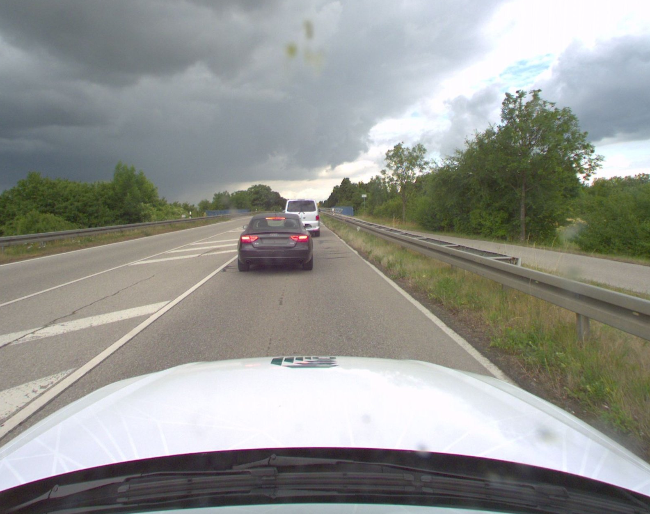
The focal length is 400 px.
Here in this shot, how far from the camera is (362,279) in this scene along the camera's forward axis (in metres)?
8.51

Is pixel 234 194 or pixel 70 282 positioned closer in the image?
pixel 70 282

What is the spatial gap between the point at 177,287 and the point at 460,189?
54.5 ft

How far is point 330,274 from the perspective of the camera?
935 cm

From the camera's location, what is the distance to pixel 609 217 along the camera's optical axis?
13.1m

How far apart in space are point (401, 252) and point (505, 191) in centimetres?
933

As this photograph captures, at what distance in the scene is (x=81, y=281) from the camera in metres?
8.56

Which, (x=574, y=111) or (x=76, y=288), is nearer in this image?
(x=76, y=288)

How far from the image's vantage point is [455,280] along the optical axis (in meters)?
7.05

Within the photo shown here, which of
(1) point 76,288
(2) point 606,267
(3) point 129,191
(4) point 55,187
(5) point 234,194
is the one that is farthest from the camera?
(5) point 234,194

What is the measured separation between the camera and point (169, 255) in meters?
13.3

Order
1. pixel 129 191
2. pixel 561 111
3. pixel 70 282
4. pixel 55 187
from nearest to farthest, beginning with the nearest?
1. pixel 70 282
2. pixel 561 111
3. pixel 55 187
4. pixel 129 191

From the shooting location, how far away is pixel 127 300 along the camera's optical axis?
666cm

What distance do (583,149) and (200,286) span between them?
1458 cm

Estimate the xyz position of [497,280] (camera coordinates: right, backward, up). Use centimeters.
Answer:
(228, -557, -27)

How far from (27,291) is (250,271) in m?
4.48

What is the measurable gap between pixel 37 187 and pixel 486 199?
91.0 feet

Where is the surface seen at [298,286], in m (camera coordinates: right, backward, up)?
(-0.56, -7.87, -0.54)

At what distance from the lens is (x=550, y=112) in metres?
14.8

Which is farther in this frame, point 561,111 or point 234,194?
point 234,194

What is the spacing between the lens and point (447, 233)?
66.3 ft

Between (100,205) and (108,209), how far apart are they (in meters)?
0.68

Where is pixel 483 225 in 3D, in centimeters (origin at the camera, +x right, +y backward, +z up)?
(744, -1950, 158)
